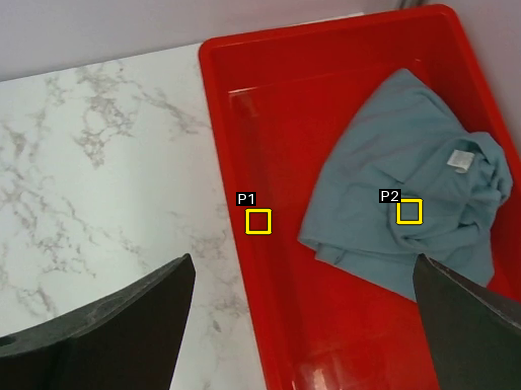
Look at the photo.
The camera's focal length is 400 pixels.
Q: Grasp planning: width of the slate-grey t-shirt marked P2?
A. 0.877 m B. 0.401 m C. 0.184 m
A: C.
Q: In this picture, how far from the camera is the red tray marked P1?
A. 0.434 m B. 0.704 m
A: A.
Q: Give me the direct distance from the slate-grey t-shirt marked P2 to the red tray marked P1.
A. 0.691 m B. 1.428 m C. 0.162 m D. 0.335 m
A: C.
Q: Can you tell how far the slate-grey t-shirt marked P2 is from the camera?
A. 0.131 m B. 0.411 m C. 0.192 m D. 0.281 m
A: B.
